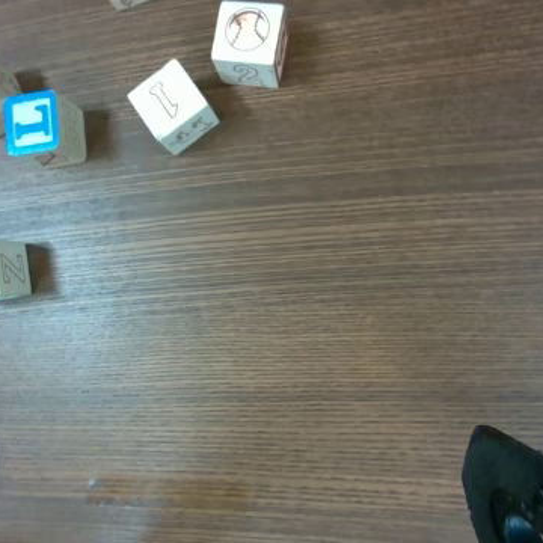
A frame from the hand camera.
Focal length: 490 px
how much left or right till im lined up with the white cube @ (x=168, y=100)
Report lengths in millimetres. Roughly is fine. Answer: left 30
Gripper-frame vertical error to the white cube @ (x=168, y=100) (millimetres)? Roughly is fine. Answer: up 48
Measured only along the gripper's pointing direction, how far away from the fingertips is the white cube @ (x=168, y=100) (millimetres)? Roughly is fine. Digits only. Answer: 174
